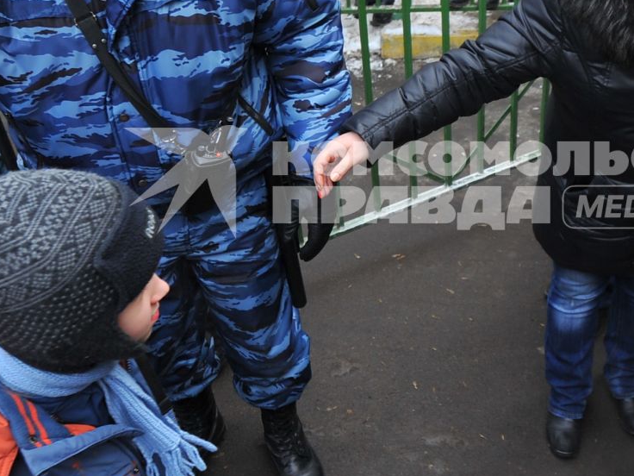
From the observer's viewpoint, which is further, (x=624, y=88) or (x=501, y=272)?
(x=501, y=272)

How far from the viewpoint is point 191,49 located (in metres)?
1.88

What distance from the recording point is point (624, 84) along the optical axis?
1961 mm

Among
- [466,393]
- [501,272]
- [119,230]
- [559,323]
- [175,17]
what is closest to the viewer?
[119,230]

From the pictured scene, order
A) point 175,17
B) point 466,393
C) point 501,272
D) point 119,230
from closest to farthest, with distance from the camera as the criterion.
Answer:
point 119,230 < point 175,17 < point 466,393 < point 501,272

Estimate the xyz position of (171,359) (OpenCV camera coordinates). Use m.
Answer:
(-0.40, 0.34, 2.42)

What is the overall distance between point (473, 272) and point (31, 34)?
2234 millimetres

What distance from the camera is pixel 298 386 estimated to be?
2538mm

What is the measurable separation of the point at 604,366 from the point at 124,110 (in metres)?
1.97

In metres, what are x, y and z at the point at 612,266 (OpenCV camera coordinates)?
(0.90, 0.09, 2.32)

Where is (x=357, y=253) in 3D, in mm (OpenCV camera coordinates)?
(205, 69, 3693)

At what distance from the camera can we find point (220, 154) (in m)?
2.05

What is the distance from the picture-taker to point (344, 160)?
2035 mm

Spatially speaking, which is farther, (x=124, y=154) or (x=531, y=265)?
(x=531, y=265)

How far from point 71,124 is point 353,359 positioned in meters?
1.60

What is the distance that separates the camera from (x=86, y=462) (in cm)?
151

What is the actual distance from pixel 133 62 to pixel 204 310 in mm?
846

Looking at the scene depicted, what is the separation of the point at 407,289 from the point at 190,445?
1.78 meters

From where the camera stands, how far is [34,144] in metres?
2.04

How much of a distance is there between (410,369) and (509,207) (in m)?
1.17

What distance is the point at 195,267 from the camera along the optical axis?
7.32 feet

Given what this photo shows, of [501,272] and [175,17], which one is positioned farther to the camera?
[501,272]

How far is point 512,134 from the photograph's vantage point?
3789 millimetres
